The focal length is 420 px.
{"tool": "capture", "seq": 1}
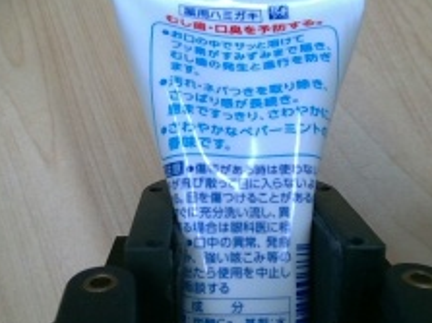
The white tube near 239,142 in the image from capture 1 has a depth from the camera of 8 centimetres.
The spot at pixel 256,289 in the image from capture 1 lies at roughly 8 centimetres from the camera.
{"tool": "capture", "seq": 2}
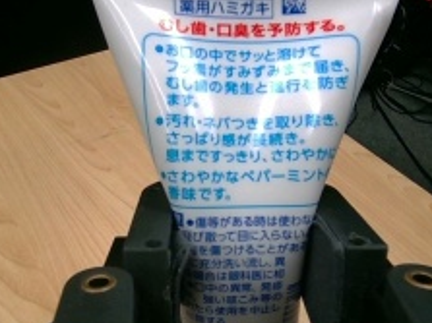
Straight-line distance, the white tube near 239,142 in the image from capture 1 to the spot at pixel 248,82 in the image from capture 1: 1 centimetre.
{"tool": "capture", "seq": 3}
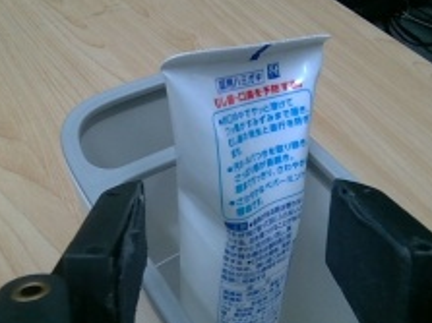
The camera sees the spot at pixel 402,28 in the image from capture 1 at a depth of 18 centimetres.
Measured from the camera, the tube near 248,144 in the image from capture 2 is 8 centimetres away.
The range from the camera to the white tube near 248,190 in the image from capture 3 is 10 centimetres.
